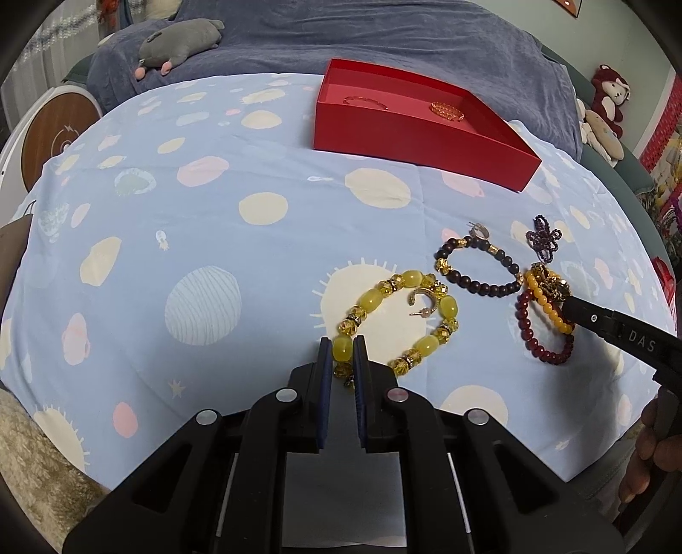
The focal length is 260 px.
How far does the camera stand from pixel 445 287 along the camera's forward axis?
0.508 ft

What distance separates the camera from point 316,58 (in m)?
0.659

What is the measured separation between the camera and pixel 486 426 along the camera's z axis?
0.056m

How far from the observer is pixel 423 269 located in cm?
16.3

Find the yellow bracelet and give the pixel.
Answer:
(401, 318)

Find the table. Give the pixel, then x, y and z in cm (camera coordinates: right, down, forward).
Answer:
(205,239), at (-8.9, -2.5, 15.4)

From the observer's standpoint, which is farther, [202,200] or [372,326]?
[202,200]

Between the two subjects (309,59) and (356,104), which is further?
(309,59)

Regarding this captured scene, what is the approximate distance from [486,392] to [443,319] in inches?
2.02

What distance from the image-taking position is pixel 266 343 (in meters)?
0.125

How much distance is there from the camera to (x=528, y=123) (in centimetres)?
74.2

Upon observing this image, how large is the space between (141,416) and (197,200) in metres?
0.153

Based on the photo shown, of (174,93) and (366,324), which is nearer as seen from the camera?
(366,324)

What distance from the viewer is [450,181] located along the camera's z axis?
0.737 ft

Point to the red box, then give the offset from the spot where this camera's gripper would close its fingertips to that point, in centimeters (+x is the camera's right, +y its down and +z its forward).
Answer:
(422, 141), offset (7.3, -15.7, 7.6)

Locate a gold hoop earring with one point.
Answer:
(424, 301)

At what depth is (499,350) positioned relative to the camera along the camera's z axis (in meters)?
0.137

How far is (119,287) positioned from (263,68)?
88.5 centimetres

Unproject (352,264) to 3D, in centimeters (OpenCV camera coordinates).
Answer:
(0.6, -0.8, 15.7)

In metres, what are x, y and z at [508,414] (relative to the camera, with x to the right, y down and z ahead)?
(0.097, 0.080, 0.115)

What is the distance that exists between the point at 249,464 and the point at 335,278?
114 millimetres
